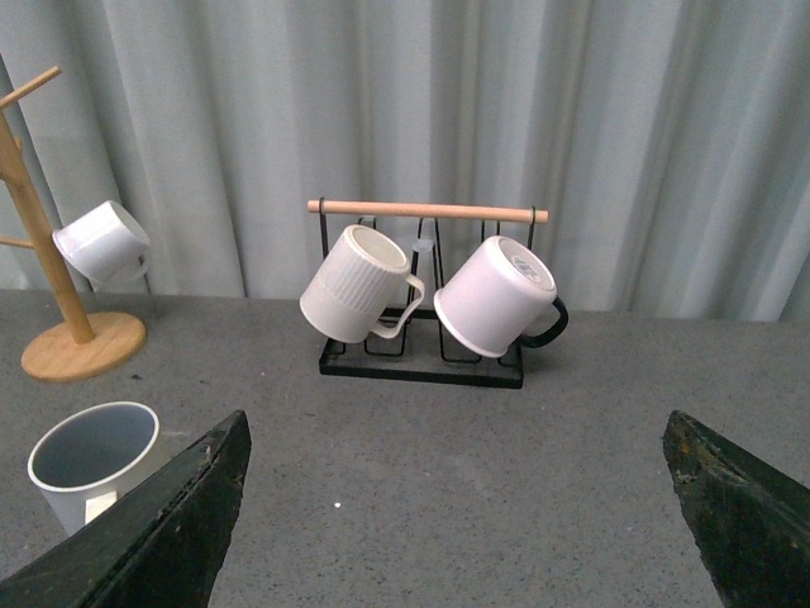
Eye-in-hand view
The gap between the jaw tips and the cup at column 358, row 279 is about 0.38 m.
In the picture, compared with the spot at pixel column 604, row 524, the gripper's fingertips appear higher.
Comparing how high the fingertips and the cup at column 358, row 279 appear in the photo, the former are lower.
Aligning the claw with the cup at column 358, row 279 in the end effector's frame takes 0.05 m to the left and 0.14 m down.
